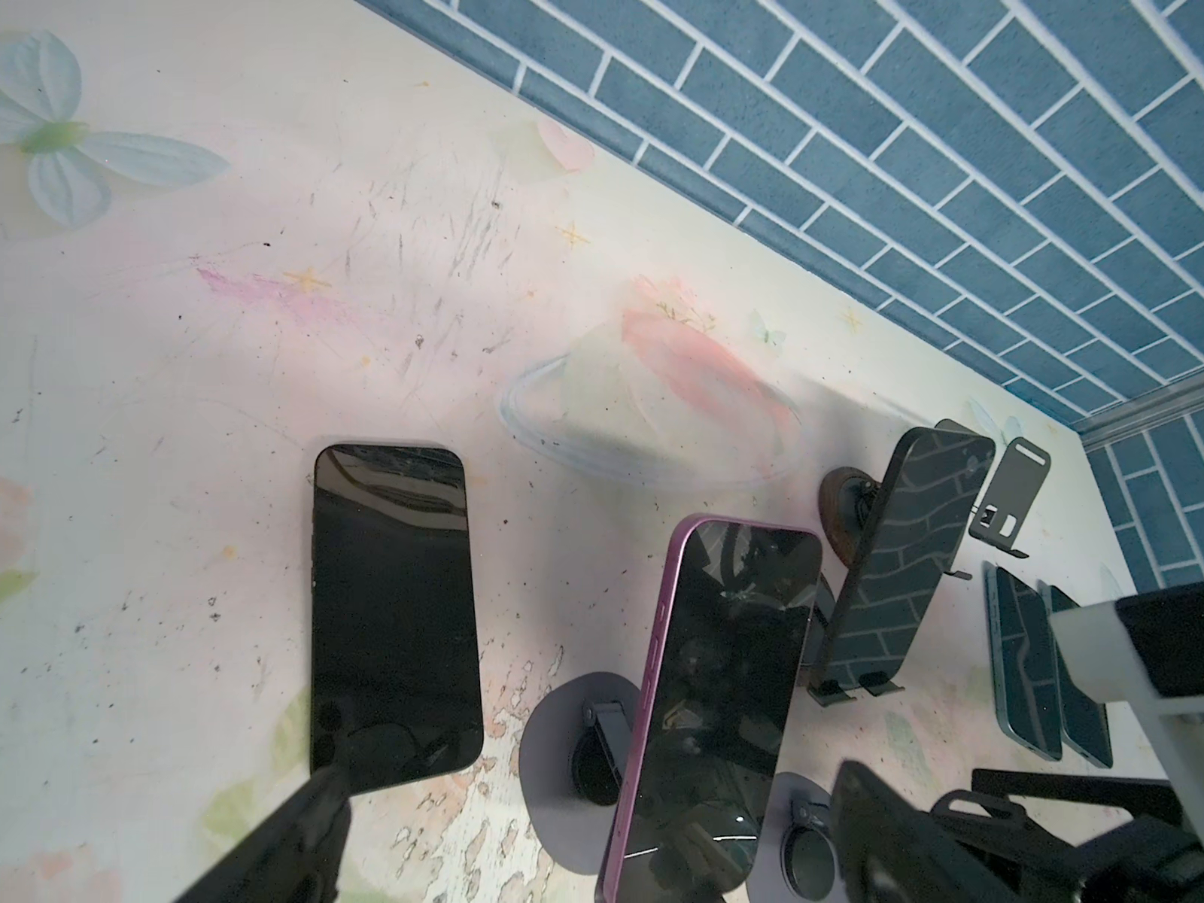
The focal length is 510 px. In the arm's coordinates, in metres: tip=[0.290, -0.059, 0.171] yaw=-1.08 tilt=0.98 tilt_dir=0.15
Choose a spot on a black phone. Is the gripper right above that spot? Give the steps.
Black phone: pixel (397, 716)
Where the gripper would land: (417, 768)
Offset right in the image ≈ -0.012 m
Offset up in the image ≈ 0.019 m
Image right, in the arm's axes = (cos(yaw), sin(yaw)) = (cos(-1.08), sin(-1.08)) = (0.471, -0.882)
Image up, in the arm's axes = (-sin(yaw), cos(yaw)) = (0.882, 0.471)
Move = offset right * image right + offset up * image up = -0.012 * (0.471, -0.882) + 0.019 * (0.882, 0.471) = (0.011, 0.020) m
Goal = tip + move = (0.290, -0.059) + (0.011, 0.020) = (0.301, -0.039) m
Distance to move = sqrt(0.011^2 + 0.020^2) = 0.023 m
Lined up (within 0.02 m)? 0.023 >= 0.02, so no
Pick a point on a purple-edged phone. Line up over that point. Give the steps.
Purple-edged phone: pixel (738, 581)
Where the gripper would land: (417, 768)
Offset right in the image ≈ 0.083 m
Offset up in the image ≈ 0.056 m
Image right, in the arm's axes = (cos(yaw), sin(yaw)) = (cos(-1.08), sin(-1.08)) = (0.471, -0.882)
Image up, in the arm's axes = (-sin(yaw), cos(yaw)) = (0.882, 0.471)
Move = offset right * image right + offset up * image up = 0.083 * (0.471, -0.882) + 0.056 * (0.882, 0.471) = (0.088, -0.047) m
Goal = tip + move = (0.290, -0.059) + (0.088, -0.047) = (0.378, -0.106) m
Distance to move = sqrt(0.088^2 + (-0.047)^2) = 0.100 m
Lined up before moving (within 0.02 m)? 0.100 >= 0.02, so no
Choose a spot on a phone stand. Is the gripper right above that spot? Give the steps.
Phone stand: pixel (578, 731)
Where the gripper would land: (417, 768)
Offset right in the image ≈ 0.080 m
Offset up in the image ≈ 0.014 m
Image right, in the arm's axes = (cos(yaw), sin(yaw)) = (cos(-1.08), sin(-1.08)) = (0.471, -0.882)
Image up, in the arm's axes = (-sin(yaw), cos(yaw)) = (0.882, 0.471)
Move = offset right * image right + offset up * image up = 0.080 * (0.471, -0.882) + 0.014 * (0.882, 0.471) = (0.050, -0.064) m
Goal = tip + move = (0.290, -0.059) + (0.050, -0.064) = (0.340, -0.123) m
Distance to move = sqrt(0.050^2 + (-0.064)^2) = 0.081 m
Lined up (within 0.02 m)? 0.081 >= 0.02, so no
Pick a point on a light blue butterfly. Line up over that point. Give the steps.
Light blue butterfly: pixel (21, 117)
Where the gripper would land: (417, 768)
Offset right in the image ≈ -0.225 m
Offset up in the image ≈ 0.275 m
Image right, in the arm's axes = (cos(yaw), sin(yaw)) = (cos(-1.08), sin(-1.08)) = (0.471, -0.882)
Image up, in the arm's axes = (-sin(yaw), cos(yaw)) = (0.882, 0.471)
Move = offset right * image right + offset up * image up = -0.225 * (0.471, -0.882) + 0.275 * (0.882, 0.471) = (0.137, 0.328) m
Goal = tip + move = (0.290, -0.059) + (0.137, 0.328) = (0.427, 0.269) m
Distance to move = sqrt(0.137^2 + 0.328^2) = 0.355 m
Lined up before moving (within 0.02 m)? 0.355 >= 0.02, so no
